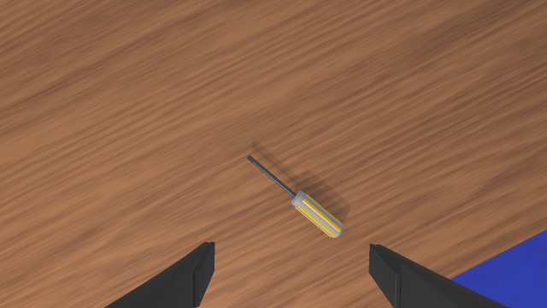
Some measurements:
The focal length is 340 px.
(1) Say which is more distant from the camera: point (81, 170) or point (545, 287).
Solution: point (545, 287)
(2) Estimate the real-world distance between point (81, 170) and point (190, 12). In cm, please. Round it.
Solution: 25 centimeters
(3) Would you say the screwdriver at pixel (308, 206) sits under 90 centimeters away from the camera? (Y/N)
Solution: Y
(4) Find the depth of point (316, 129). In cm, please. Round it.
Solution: 46 centimeters
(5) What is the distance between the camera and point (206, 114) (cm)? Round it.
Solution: 46 centimeters
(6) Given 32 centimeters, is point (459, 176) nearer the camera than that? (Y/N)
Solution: N
